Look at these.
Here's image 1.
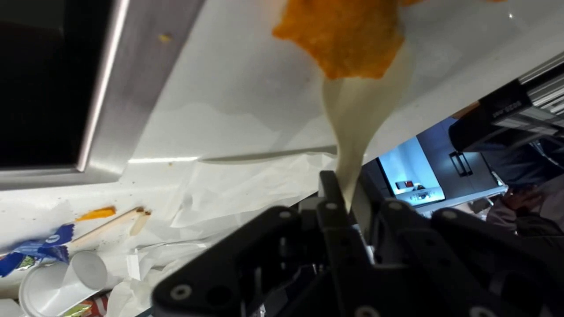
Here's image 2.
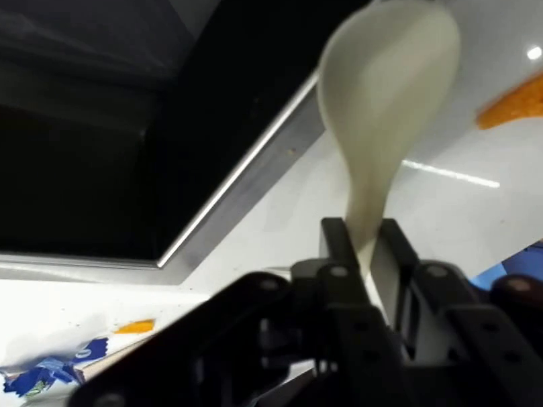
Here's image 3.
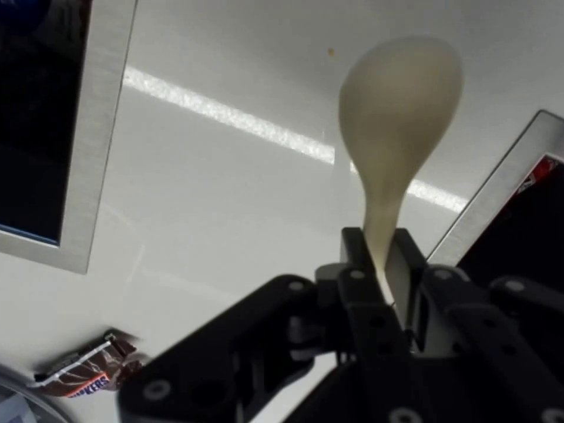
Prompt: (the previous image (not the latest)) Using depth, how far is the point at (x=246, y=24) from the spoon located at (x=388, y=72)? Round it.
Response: Approximately 6 cm.

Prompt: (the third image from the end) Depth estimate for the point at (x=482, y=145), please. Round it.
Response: Approximately 44 cm.

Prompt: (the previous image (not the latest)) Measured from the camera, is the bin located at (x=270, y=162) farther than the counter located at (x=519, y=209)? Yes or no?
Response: No.

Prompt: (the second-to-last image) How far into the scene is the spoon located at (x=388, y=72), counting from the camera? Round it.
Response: Approximately 14 cm.

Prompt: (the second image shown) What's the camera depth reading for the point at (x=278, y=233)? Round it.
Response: Approximately 22 cm.

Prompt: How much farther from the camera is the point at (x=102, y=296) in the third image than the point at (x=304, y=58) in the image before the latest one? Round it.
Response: 13 cm.

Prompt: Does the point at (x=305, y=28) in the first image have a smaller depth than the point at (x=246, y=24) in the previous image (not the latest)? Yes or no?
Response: Yes.

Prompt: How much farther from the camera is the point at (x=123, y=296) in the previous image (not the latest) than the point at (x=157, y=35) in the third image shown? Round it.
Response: 5 cm.

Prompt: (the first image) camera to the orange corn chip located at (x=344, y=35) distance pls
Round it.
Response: Approximately 11 cm.

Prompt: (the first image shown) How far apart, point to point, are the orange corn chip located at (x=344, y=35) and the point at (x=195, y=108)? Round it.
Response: Approximately 6 cm.

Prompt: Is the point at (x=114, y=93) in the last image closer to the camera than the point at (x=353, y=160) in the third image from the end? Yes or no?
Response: No.

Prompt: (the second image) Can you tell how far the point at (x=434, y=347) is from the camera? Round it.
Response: Approximately 11 cm.

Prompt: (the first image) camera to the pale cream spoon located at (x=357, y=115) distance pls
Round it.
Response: Approximately 15 cm.

